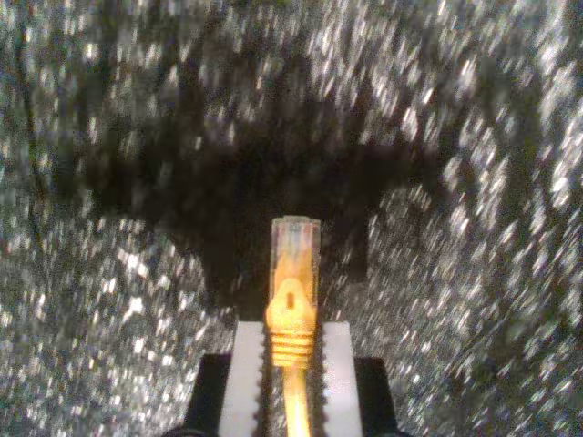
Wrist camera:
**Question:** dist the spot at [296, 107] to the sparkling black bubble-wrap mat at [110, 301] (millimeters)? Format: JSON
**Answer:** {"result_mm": 69}

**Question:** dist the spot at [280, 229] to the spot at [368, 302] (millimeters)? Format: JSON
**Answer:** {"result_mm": 36}

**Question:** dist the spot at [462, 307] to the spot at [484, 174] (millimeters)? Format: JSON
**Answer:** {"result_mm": 41}

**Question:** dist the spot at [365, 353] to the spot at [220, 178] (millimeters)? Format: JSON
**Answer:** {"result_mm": 69}

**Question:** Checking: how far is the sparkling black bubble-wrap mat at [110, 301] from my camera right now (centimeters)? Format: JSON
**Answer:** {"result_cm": 14.3}

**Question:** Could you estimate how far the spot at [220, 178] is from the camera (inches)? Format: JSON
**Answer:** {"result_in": 5.3}

